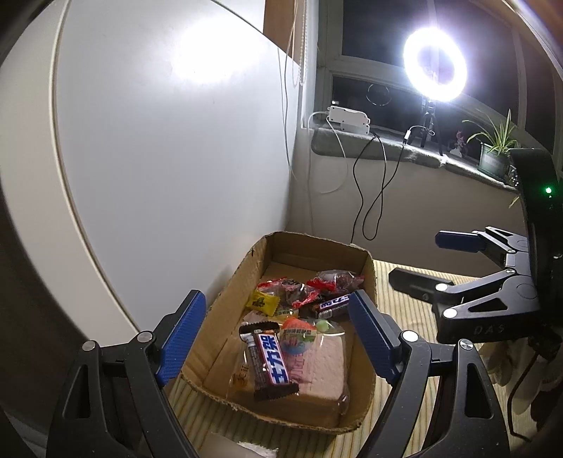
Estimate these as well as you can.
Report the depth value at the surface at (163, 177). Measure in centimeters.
Around 15.8 centimeters
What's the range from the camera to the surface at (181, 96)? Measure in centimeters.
Around 14.6 centimeters
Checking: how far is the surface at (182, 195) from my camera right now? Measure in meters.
Around 0.189 meters
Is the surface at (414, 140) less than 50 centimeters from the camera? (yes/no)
No
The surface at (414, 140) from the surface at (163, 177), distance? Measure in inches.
Around 33.4 inches
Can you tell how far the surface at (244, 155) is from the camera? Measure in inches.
Around 12.2 inches
